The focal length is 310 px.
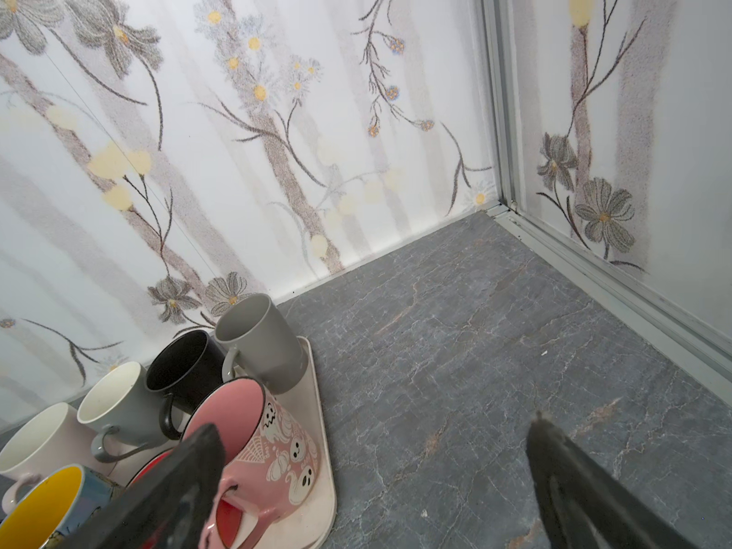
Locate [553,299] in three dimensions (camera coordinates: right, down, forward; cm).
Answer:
(24.1, 3.0, 39.4)

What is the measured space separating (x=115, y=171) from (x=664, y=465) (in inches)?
29.45

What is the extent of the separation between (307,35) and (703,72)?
18.03 inches

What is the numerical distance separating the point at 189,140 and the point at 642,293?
679 mm

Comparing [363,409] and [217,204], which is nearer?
[363,409]

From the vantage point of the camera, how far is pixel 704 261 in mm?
319

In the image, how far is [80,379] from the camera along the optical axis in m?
0.657

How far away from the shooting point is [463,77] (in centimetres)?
50.8

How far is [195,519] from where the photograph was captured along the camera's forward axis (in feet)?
0.278

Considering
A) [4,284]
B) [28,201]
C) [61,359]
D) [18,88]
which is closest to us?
[18,88]

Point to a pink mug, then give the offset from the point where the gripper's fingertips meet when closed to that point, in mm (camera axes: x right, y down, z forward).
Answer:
(265,437), offset (-92, 89, 188)

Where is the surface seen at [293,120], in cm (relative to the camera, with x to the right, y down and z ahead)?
(-11.7, -23.6, 50.2)

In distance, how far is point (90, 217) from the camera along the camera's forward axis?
0.520 m

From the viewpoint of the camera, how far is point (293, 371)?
43.8 cm

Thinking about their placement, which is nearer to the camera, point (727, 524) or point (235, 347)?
point (727, 524)

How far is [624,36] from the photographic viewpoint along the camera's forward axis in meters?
0.300

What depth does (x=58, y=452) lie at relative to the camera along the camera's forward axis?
388 mm

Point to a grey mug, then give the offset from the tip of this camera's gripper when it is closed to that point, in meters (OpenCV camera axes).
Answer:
[263, 342], offset (-0.131, 0.031, 0.299)

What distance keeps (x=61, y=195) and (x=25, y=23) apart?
21.4 centimetres
